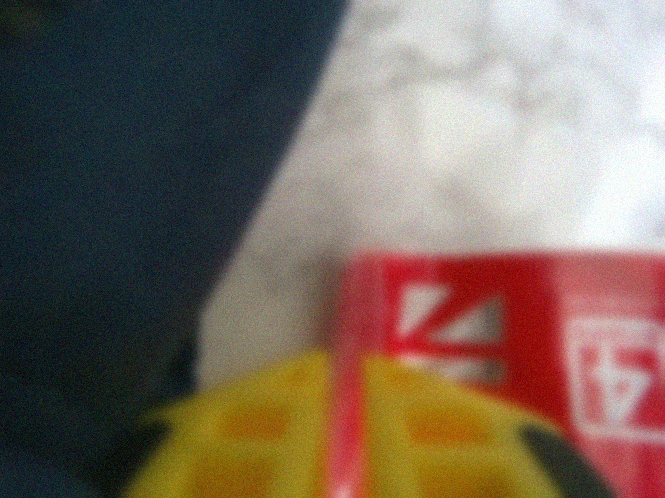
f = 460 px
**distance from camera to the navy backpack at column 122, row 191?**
0.058 m

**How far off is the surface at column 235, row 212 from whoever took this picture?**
0.078 m

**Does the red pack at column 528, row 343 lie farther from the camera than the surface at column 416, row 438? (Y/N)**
Y

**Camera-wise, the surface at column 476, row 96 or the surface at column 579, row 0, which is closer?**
the surface at column 476, row 96

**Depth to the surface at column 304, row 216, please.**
0.095 m

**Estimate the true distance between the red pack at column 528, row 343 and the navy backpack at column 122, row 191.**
0.088 m

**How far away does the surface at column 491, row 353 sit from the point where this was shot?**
0.103 m

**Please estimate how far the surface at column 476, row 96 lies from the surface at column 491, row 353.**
0.075 m

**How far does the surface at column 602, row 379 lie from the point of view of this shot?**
0.096 m

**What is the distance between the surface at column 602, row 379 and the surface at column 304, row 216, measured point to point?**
0.073 m

